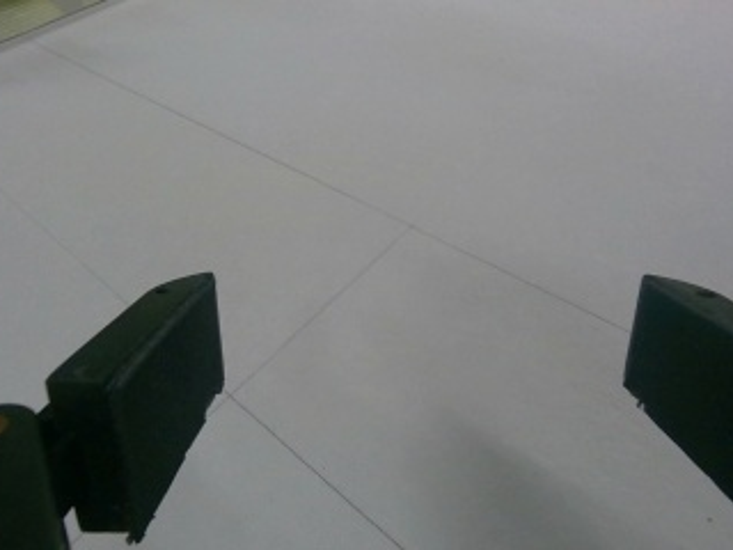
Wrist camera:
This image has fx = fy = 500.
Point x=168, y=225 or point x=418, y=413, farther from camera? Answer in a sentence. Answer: Point x=168, y=225 is further.
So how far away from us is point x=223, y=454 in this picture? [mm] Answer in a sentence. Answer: It's 145 mm away.
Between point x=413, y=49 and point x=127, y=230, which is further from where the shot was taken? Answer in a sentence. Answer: Point x=413, y=49 is the farther one.
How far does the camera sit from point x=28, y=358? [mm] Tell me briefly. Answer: 176 mm from the camera.
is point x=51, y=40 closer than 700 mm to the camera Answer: yes
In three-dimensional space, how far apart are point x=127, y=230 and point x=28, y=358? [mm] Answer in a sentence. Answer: I'd say 65 mm.
